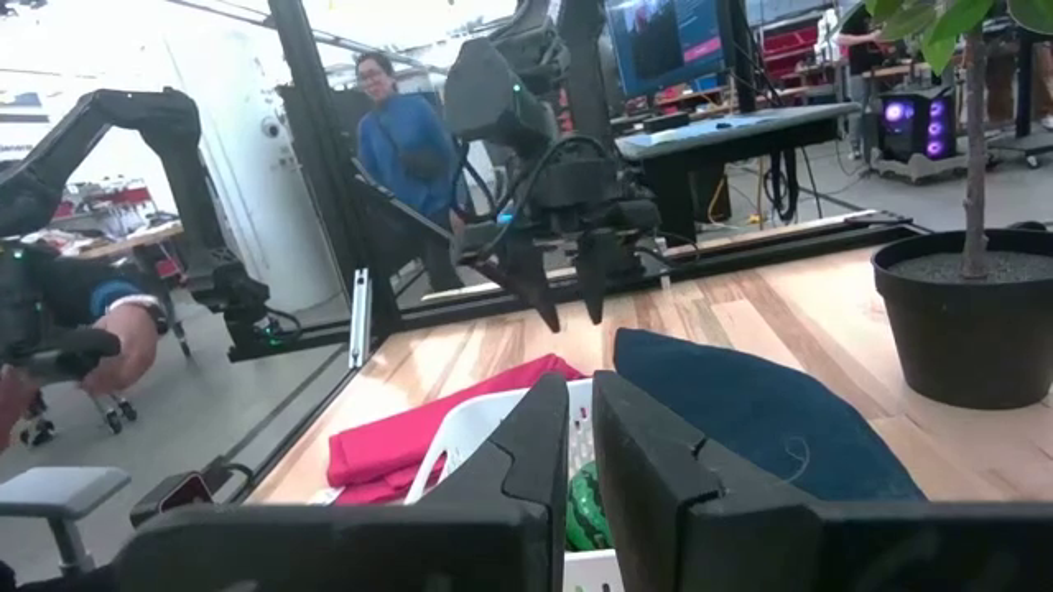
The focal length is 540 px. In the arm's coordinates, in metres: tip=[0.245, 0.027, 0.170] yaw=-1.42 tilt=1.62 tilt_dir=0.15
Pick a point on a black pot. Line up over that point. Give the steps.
Black pot: at (971, 328)
Where the gripper would land: below the image
Offset right in the image ≈ 0.259 m
Offset up in the image ≈ 0.225 m
Image right, in the arm's axes = (cos(yaw), sin(yaw)) = (cos(-1.42), sin(-1.42)) = (0.150, -0.989)
Image up, in the arm's axes = (-sin(yaw), cos(yaw)) = (0.989, 0.150)
Move = offset right × image right + offset up × image up = 0.259 × (0.150, -0.989) + 0.225 × (0.989, 0.150) = (0.261, -0.222) m
Goal = tip + move = (0.245, 0.027) + (0.261, -0.222) = (0.506, -0.195) m
Distance to move = √(0.261² + (-0.222)²) = 0.343 m
Lined up to begin with (within 0.02 m)? 0.343 ≥ 0.02, so no
